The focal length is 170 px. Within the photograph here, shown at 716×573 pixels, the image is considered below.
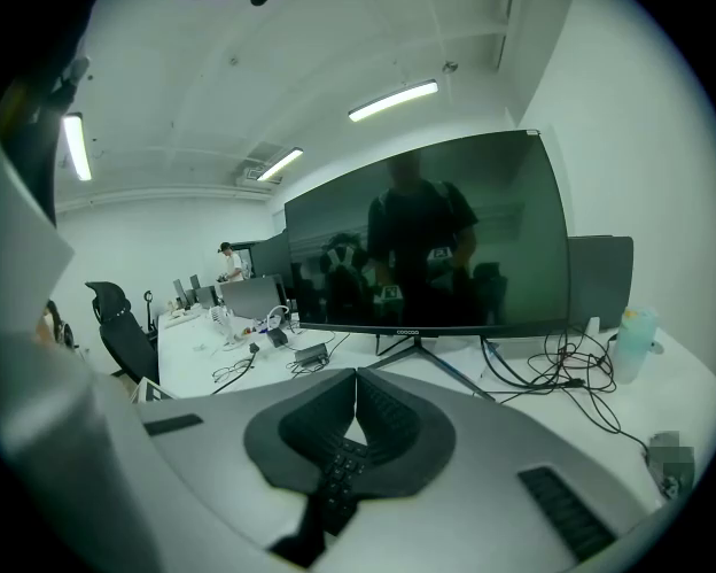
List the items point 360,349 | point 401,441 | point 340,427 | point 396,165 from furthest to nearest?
point 360,349 > point 396,165 > point 340,427 > point 401,441

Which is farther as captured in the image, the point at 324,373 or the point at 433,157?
the point at 433,157

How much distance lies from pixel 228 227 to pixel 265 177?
1.54 m

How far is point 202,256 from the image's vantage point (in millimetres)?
2939

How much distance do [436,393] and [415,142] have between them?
325.3cm

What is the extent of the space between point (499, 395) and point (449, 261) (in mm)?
266

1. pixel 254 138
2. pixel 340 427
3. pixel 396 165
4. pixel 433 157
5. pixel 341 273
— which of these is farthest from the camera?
pixel 254 138

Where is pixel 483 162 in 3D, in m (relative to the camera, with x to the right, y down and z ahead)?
(0.216, -0.213, 0.218)

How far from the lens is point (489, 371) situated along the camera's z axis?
0.27m

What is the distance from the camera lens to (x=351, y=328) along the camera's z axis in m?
0.40

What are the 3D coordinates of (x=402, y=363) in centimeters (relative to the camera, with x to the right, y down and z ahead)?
(10.9, 19.0, 39.9)

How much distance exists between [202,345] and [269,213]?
4532mm

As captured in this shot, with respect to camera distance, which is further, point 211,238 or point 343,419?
point 211,238

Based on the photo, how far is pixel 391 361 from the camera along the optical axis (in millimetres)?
401

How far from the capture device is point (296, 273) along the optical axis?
1.483ft

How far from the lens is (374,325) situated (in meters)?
0.37

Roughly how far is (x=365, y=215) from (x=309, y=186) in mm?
3751

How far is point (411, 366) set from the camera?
38.0 centimetres

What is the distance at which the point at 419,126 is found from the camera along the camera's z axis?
2.04m

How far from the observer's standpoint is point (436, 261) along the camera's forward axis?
287 millimetres

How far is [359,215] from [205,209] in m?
4.55

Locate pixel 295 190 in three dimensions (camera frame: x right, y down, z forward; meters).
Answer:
(-1.435, -2.204, 3.522)

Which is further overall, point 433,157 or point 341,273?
point 341,273
